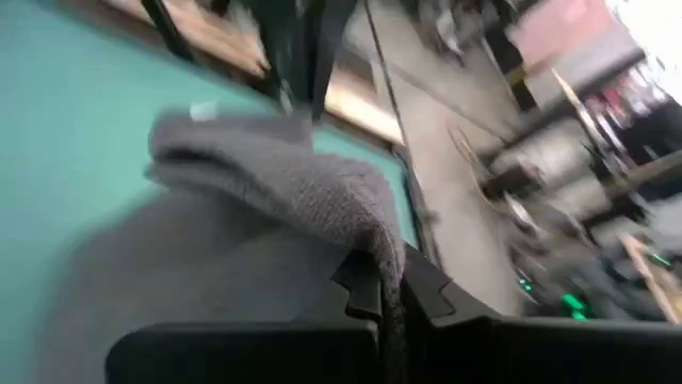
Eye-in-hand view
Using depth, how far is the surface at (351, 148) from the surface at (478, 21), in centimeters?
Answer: roughly 425.0 centimeters
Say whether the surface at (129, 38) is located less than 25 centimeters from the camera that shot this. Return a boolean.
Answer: false
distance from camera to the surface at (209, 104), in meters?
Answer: roughly 0.618 meters
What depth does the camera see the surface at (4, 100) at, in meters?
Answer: roughly 0.417 meters
